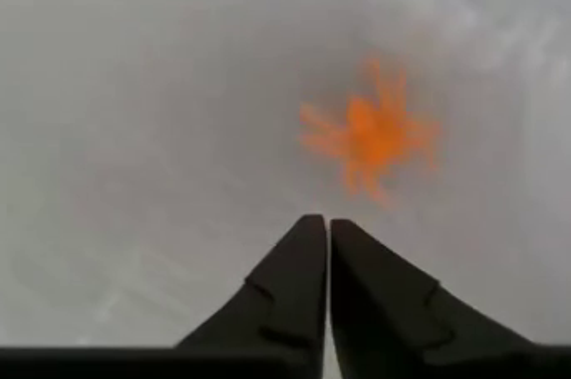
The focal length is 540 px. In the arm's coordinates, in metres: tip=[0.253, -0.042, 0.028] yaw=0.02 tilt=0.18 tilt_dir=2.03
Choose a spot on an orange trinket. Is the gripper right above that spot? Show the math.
Orange trinket: at (372, 133)
Going straight down, the gripper lands at: (334, 209)
Offset right in the picture ≈ 0.008 m
Offset up in the picture ≈ 0.018 m
Picture right, in the arm's axes = (cos(yaw), sin(yaw)) = (cos(0.02), sin(0.02)) = (1.000, 0.020)
Picture up, in the arm's axes = (-sin(yaw), cos(yaw)) = (-0.020, 1.000)
Move = offset right * picture right + offset up * picture up = 0.008 * (1.000, 0.020) + 0.018 * (-0.020, 1.000) = (0.008, 0.018) m
Target = tip + move = (0.253, -0.042) + (0.008, 0.018) = (0.261, -0.024) m
Length of the move = sqrt(0.008^2 + 0.018^2) = 0.01970 m
Lined up (within 0.02 m)? 0.01970 < 0.02, so yes
